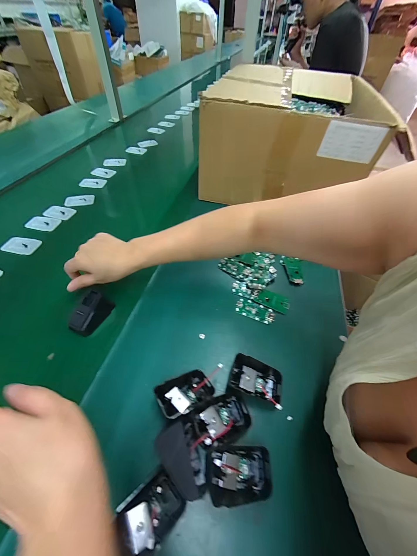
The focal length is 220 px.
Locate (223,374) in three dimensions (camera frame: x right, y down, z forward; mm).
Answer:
(20, 134, 306)

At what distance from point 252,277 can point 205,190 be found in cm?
28.2

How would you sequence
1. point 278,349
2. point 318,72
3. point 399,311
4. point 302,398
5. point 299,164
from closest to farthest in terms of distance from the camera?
point 399,311, point 302,398, point 278,349, point 299,164, point 318,72

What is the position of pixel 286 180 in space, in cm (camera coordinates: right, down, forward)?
(17.6, -22.1, 50.0)

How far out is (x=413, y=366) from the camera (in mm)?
155

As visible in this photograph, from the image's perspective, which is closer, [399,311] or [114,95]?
[399,311]

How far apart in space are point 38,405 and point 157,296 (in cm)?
23.2

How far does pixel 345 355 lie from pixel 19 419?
28.8 centimetres

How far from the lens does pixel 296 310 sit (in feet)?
1.315

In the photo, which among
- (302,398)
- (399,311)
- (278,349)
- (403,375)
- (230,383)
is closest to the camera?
(403,375)

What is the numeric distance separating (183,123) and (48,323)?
3.713 feet

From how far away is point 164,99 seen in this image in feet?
4.296

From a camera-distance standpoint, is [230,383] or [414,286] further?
[230,383]

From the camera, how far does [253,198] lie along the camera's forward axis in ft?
1.791

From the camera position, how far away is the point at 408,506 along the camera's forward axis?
0.437 feet

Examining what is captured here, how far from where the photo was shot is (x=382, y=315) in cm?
20.1

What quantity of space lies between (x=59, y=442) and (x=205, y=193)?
537 mm

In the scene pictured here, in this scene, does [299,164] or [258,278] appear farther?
[299,164]

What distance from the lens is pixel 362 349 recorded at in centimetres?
21.2

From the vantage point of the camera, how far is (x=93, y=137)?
36.23 inches

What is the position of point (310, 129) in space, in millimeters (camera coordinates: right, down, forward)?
(192, -278, 414)

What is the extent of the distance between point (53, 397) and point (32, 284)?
39.2 cm

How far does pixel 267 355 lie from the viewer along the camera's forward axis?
382 mm
